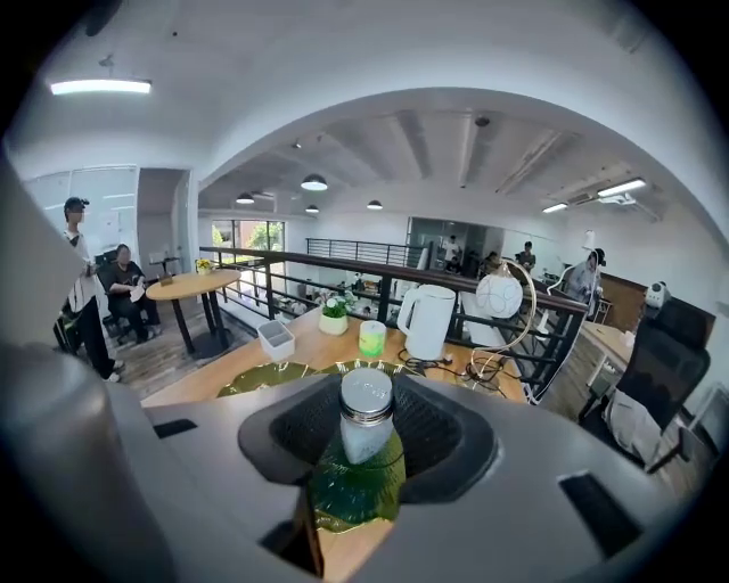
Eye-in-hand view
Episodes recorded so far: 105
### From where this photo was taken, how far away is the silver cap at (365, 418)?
Maybe 0.09 m.

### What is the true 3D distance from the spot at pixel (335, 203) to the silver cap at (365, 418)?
About 6.74 m, straight-line.

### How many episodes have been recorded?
105 episodes.

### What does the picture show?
A wide fisheye view from a gripper shows a wooden table with a metal-lidded jar, a white kettle, a small potted plant and other items, in an upper-level office space with railings and several people.

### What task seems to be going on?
The gripper seems to be picking up or placing a small jar with a metal lid.

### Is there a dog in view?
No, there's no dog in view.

